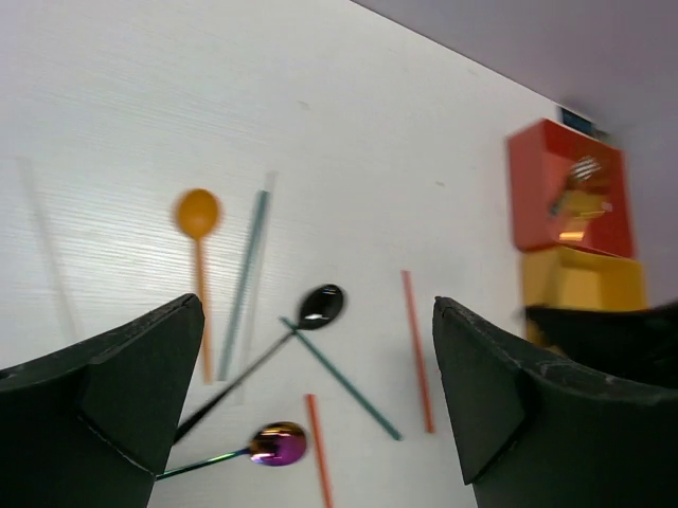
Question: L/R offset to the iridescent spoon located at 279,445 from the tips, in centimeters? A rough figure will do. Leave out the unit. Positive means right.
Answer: -4

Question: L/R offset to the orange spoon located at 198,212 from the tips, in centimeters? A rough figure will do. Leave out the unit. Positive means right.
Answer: -12

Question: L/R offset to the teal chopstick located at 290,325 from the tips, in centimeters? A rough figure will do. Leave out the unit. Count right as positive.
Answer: -4

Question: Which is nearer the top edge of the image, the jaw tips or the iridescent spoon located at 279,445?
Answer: the jaw tips

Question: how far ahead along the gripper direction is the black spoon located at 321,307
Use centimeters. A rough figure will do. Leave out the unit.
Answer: 14

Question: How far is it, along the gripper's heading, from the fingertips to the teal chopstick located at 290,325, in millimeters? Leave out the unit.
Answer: 131

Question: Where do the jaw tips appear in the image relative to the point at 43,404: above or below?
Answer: above

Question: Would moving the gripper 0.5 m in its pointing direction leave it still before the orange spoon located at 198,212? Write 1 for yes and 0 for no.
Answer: 0

